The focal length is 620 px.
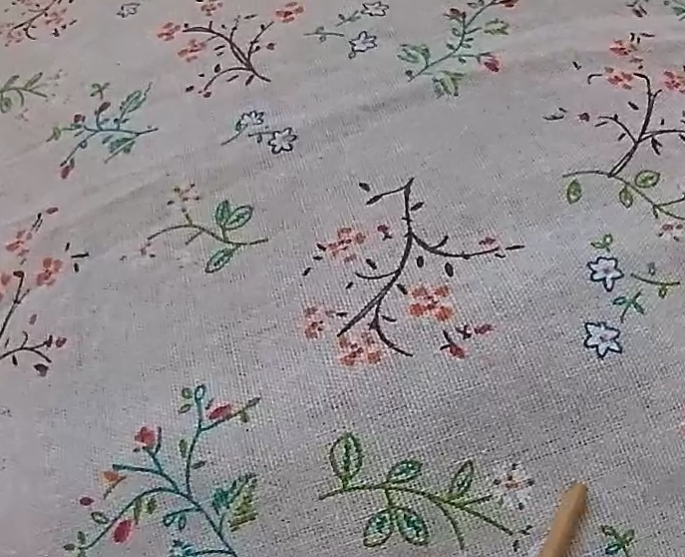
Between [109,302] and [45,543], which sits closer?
[45,543]

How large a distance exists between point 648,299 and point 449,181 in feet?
0.20

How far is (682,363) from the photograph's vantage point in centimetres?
12.9

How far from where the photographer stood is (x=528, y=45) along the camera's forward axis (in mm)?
186

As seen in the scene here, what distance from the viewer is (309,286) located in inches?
6.06

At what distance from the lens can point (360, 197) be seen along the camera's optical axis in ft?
0.54

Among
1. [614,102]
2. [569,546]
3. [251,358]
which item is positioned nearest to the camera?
[569,546]

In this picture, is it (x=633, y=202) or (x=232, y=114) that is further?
(x=232, y=114)

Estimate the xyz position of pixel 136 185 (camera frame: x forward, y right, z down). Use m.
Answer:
(0.180, -0.063, -0.031)

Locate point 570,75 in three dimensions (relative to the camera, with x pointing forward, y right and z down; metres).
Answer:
(0.178, 0.068, -0.067)

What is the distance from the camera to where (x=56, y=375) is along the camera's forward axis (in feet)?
0.51

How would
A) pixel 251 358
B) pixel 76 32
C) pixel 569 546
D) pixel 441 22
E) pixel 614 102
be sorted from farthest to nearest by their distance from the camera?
pixel 76 32
pixel 441 22
pixel 614 102
pixel 251 358
pixel 569 546

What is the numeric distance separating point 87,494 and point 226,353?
0.05 metres

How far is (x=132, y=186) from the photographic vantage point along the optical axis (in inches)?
7.10

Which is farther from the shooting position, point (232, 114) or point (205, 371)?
point (232, 114)

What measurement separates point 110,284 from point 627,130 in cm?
15.3

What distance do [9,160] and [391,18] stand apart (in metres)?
0.14

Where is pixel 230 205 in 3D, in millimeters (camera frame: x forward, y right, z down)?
(171, -31, -21)

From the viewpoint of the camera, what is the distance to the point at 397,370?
138mm

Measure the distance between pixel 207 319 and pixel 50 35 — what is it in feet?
0.56

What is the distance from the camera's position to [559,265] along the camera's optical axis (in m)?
0.15

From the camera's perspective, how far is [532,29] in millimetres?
190

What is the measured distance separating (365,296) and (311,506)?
0.05 meters
